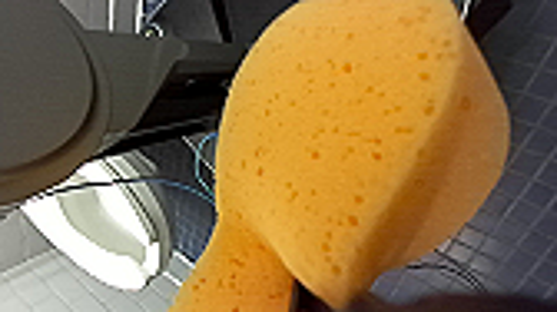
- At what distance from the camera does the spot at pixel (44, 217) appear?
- 839 mm
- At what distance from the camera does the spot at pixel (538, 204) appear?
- 625 mm
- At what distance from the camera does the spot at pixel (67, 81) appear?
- 150 mm
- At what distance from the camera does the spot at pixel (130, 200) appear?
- 652 mm
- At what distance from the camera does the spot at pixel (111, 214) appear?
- 878 mm
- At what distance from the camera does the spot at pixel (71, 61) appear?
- 154 mm
